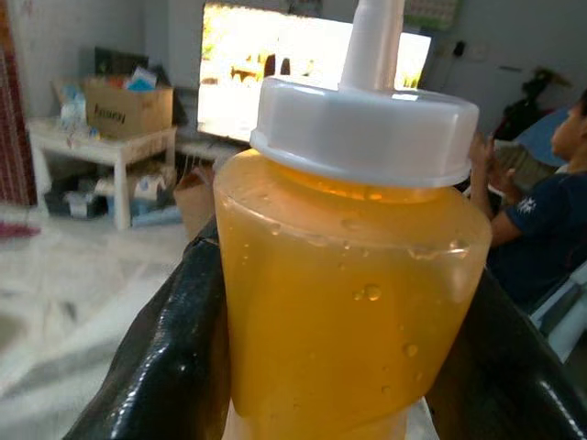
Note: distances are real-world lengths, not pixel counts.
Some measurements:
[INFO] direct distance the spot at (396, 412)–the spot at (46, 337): 129.9 cm.
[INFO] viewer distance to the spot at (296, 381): 6.4 cm.
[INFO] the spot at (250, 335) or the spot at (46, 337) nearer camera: The spot at (250, 335).
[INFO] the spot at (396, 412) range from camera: 6.6 cm.
